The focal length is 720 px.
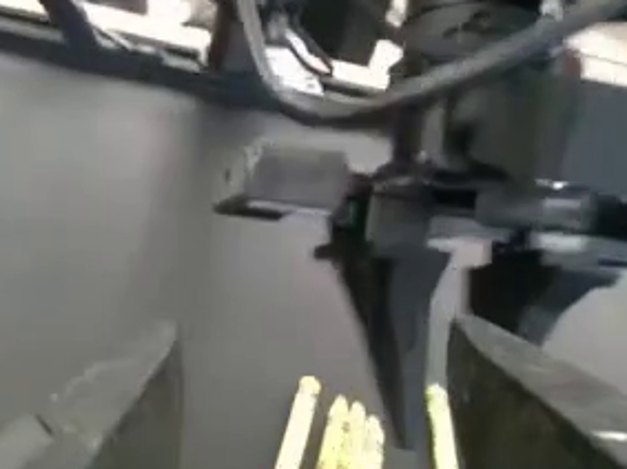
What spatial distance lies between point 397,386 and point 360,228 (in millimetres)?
59

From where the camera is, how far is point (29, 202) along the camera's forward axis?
1.421 feet

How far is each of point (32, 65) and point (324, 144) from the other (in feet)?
0.879

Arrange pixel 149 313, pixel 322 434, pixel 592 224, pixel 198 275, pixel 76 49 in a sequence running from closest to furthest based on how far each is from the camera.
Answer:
pixel 592 224 → pixel 322 434 → pixel 149 313 → pixel 198 275 → pixel 76 49

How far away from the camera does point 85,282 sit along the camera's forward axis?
386 mm

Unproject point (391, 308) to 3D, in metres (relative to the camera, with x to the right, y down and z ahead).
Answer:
(0.026, 0.025, 0.250)

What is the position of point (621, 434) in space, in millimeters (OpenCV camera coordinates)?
(29, 19, 71)

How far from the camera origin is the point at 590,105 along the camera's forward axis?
19.6 cm

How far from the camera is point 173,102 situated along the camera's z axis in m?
0.627

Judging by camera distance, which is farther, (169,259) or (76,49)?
(76,49)

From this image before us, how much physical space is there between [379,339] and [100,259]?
210 millimetres

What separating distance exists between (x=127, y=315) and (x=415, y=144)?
0.196 meters

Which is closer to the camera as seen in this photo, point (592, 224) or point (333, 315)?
point (592, 224)

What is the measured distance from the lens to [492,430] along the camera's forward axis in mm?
90

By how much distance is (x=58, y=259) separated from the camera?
1.296 ft

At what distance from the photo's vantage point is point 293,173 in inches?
8.86

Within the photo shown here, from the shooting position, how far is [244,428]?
333 millimetres

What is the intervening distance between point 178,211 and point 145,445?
0.403 meters

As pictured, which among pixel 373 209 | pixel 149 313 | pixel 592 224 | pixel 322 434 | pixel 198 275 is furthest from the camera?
pixel 198 275

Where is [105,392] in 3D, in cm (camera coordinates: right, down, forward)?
(-2.4, 1.8, 8.1)

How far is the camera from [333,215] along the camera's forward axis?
0.788 feet

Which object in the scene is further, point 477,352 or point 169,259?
point 169,259

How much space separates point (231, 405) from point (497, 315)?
0.460ft
